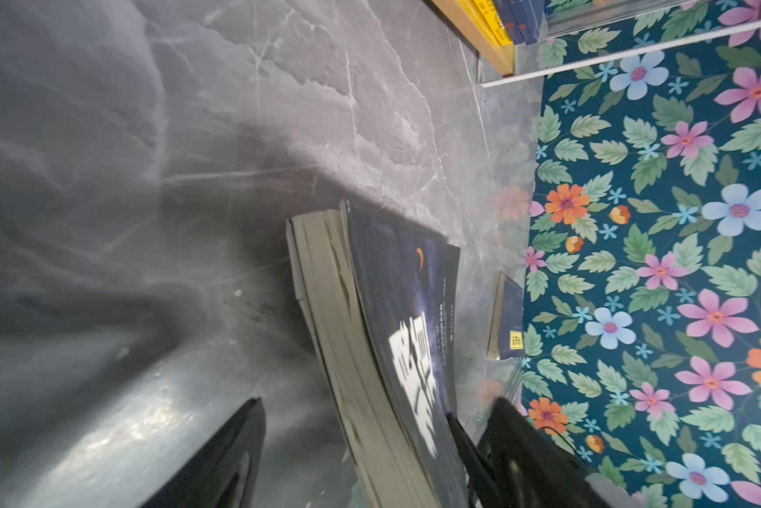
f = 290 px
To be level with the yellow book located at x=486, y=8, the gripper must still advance 7 inches.
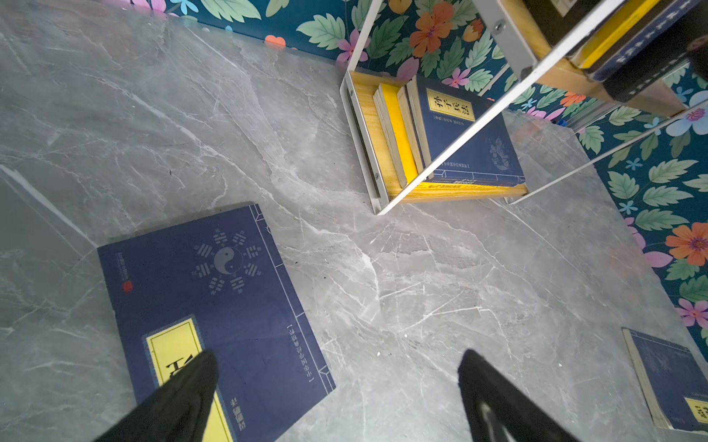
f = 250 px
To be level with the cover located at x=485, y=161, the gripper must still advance 11 inches.
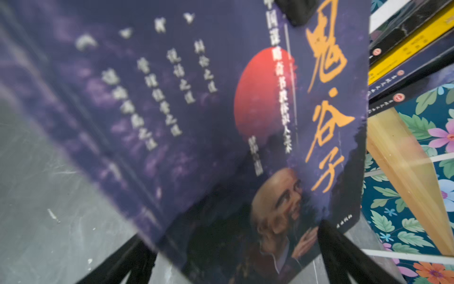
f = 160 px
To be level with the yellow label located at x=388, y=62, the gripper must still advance 5 inches.
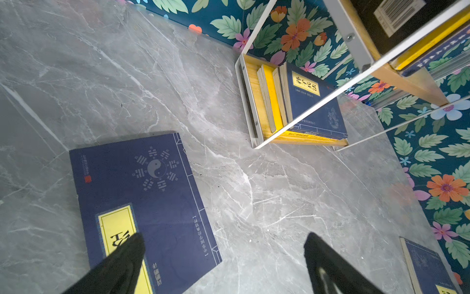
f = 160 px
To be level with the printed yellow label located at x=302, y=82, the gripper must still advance 12 inches.
